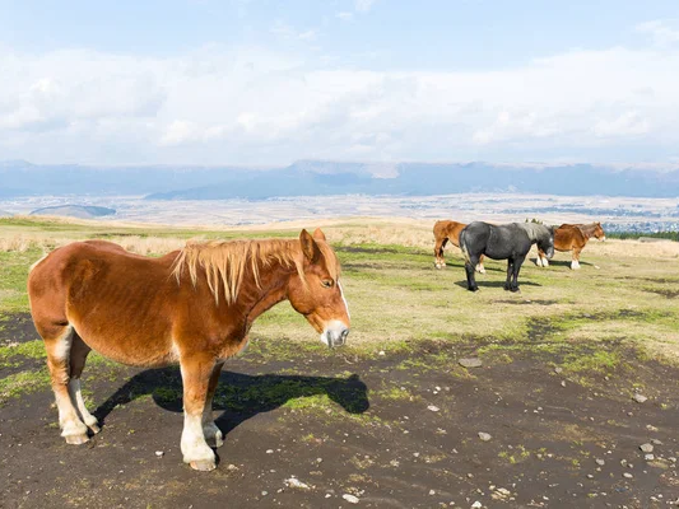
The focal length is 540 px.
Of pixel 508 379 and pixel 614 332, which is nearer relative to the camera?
pixel 508 379

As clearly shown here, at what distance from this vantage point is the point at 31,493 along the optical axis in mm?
5772

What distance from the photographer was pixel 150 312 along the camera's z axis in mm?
6279

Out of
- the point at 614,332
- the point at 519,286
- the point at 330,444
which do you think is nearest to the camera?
the point at 330,444

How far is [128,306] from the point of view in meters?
6.31

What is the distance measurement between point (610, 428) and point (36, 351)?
411 inches

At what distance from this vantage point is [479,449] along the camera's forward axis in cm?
751

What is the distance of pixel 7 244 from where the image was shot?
2509cm

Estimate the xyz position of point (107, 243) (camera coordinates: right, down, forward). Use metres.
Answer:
(-3.15, -0.15, 7.38)

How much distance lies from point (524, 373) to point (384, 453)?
4584 mm

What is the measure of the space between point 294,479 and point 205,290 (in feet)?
7.95

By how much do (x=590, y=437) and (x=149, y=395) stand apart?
6.88m

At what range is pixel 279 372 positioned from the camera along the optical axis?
989cm

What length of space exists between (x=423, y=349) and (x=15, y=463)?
7848 mm

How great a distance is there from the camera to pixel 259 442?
7073 millimetres

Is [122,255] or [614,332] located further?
[614,332]

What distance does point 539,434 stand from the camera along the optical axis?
8.15 metres

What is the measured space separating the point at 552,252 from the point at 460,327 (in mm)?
11943

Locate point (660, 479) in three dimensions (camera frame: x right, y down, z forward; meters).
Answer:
(4.31, 3.02, 7.07)

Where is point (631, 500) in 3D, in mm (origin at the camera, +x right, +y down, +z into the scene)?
(3600, 3043, 6512)

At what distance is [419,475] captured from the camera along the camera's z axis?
6.66 m

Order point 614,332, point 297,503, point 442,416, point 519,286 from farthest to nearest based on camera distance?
1. point 519,286
2. point 614,332
3. point 442,416
4. point 297,503

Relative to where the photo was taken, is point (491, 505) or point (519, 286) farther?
point (519, 286)
